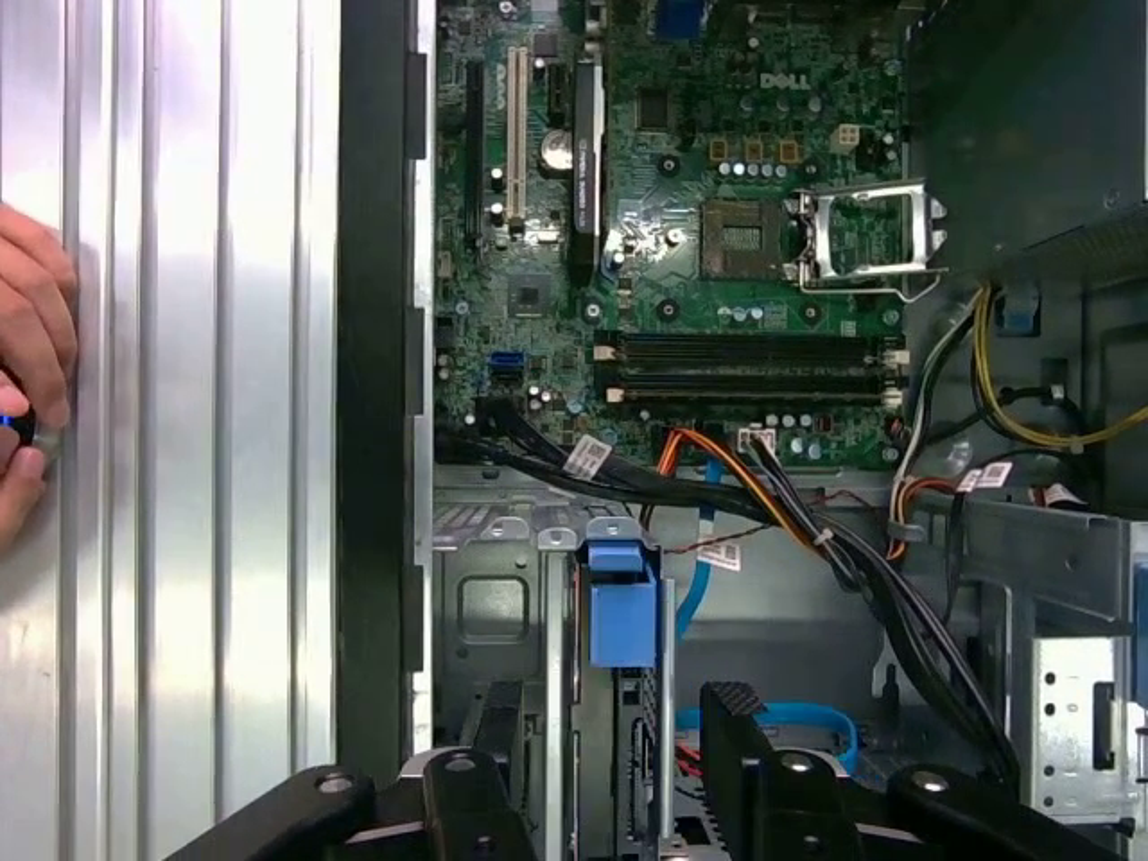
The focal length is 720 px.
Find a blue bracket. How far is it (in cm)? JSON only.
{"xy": [623, 583], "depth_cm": 22.6}
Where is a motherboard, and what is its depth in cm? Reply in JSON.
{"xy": [628, 147], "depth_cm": 36.7}
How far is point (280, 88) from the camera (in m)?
0.377
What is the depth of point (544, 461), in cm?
30.4
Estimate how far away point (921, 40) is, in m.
0.368
